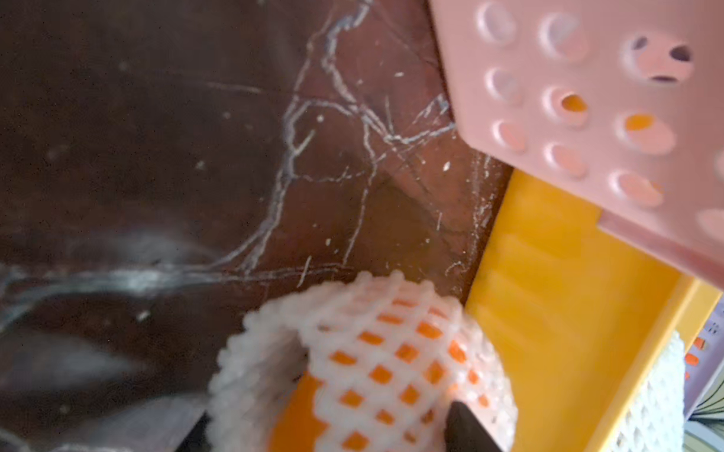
What is the direct line distance between pixel (682, 296) and pixel (363, 63) in centimetres? Leave out the unit.
10.1

Pixel (614, 58) is less than 20 centimetres from camera, true? True or false?
true

What's the camera's distance to pixel (682, 296) in centimetres? Leave out the unit.
11.3

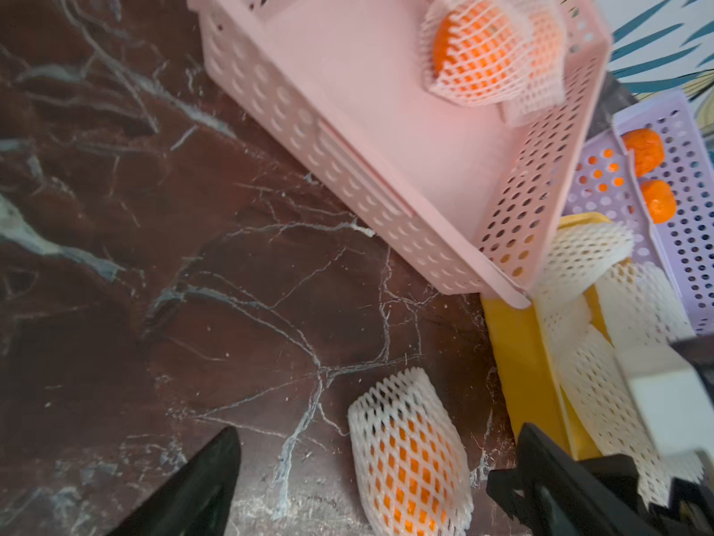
What is the direct line distance between pixel (499, 378) and pixel (384, 398) in centimetres? Leave out the unit.
13.9

Pixel (176, 276) is less than 50 centimetres from camera, true? True or false?
true

What's the camera's distance to pixel (499, 378) in centimetres? Leave out the unit.
27.3

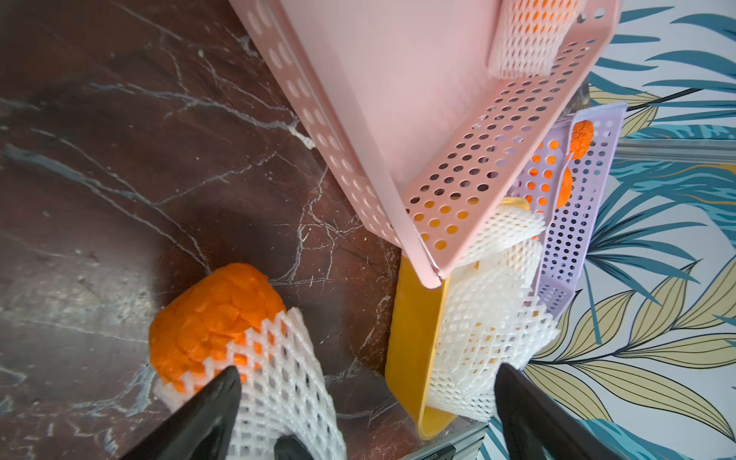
What is the direct line distance between pixel (454, 104) and pixel (101, 251) in centimetres? Leave out the unit.
28.3

Pixel (652, 135) is less than 42 centimetres from camera, true? True or false?
false

What's the camera's distance to pixel (454, 104) in centimetres? Leave out the unit.
25.7

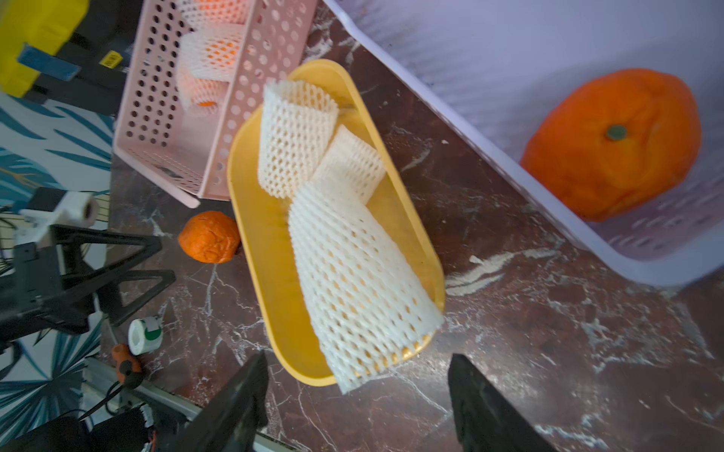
What is the direct line distance between pixel (576, 379) and pixel (208, 367) in centimetres? Leave out the unit.
42.9

Pixel (80, 93) is less than 100 centimetres from camera, true? True or false?
true

What's the camera's distance to pixel (208, 367) in centimetres? Leave out the unit.
37.3

